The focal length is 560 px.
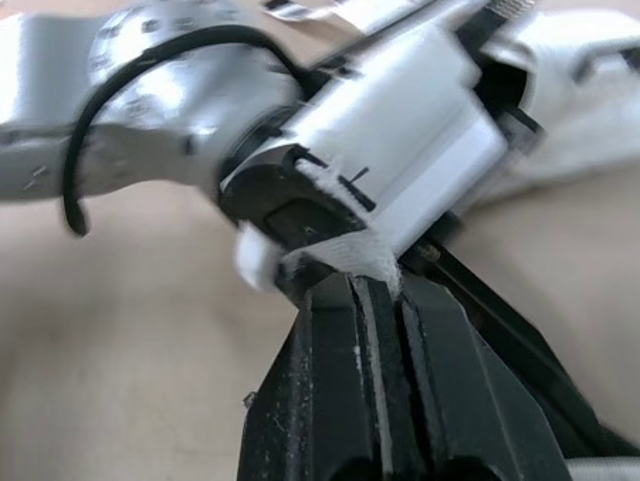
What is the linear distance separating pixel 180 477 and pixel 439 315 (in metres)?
0.140

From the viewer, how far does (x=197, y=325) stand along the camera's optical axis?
22.4 cm

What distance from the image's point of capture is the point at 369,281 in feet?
0.268

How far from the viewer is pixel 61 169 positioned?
7.08 inches

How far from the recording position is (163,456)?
0.185 meters

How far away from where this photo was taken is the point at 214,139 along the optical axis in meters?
0.158

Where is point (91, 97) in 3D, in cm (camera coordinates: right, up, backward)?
(-7.0, 4.4, -16.9)

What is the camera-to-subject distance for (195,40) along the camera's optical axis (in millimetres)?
166

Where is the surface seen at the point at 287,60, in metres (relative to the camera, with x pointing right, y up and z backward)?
(-0.011, 0.057, -0.175)

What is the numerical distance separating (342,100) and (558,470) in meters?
0.088

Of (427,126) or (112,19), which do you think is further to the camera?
(112,19)

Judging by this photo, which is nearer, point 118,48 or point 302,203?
point 302,203

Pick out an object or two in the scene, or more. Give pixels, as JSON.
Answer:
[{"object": "thin white strap", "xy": [351, 266]}]

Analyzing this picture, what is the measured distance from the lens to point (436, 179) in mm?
123

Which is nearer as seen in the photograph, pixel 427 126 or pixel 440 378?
pixel 440 378

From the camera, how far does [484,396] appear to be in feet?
0.206

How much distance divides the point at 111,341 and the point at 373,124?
0.152 metres

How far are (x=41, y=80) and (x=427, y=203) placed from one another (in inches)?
5.22
